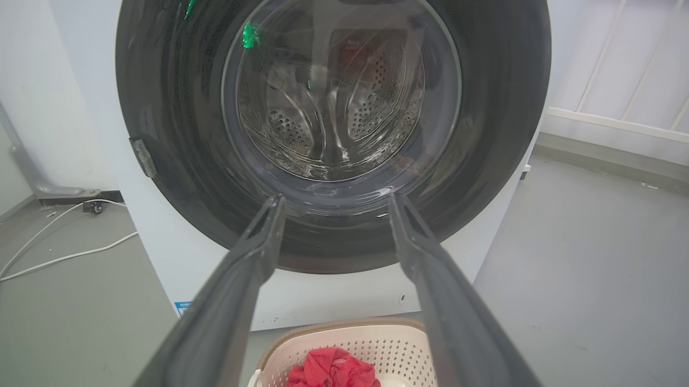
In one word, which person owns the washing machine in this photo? Unknown
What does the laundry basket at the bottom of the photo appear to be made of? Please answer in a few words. Light-coloured perforated plastic
how far away is the spot at pixel [85, 216] from the camera in this shot
(in cm) Answer in JSON. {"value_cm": 91.4}
Between the washing machine @ [323, 300] and the spot at pixel [48, 313], how far is it? (in cm) Answer in JSON. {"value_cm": 67.5}
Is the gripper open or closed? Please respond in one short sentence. The gripper is open.
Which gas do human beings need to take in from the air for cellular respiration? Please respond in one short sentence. Human beings need to take in oxygen.
